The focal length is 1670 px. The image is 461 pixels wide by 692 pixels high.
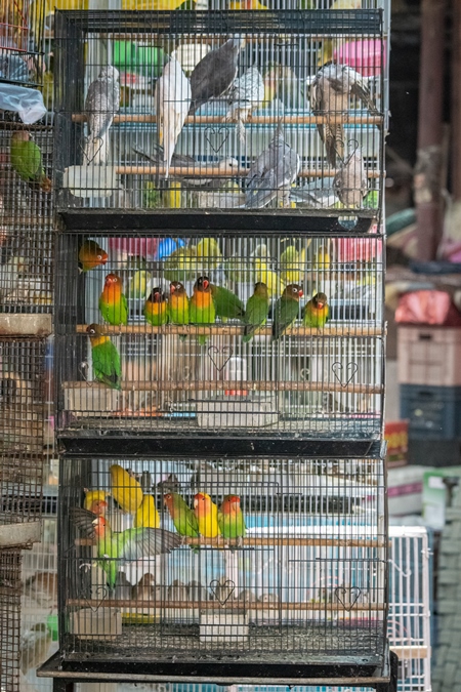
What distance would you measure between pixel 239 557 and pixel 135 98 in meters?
1.74

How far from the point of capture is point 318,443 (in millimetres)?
4949

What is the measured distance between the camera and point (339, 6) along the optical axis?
20.6ft

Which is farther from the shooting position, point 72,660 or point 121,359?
point 121,359

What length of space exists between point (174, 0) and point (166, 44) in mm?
357

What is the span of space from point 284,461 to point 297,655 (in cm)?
112

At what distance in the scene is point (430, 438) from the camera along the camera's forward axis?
7344 millimetres

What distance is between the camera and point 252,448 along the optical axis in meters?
5.00

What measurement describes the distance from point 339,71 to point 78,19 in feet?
2.85

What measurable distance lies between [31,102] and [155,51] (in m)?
1.07

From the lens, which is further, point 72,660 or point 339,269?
point 339,269

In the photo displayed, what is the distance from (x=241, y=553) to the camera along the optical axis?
18.8 ft

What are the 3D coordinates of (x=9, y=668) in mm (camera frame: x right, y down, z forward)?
(-768, 1122, 5805)

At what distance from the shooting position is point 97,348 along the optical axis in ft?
17.2

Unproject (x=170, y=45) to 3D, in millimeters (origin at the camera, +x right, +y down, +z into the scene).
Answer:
(-217, -1089, 6055)

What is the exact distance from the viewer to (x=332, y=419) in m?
5.43

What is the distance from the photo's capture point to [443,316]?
24.0 ft

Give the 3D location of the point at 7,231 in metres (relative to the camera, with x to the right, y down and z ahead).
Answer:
(-0.74, -0.38, 5.57)

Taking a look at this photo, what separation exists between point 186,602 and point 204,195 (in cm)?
131

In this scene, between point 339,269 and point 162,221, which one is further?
point 339,269

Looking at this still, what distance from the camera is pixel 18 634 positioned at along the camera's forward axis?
531 cm
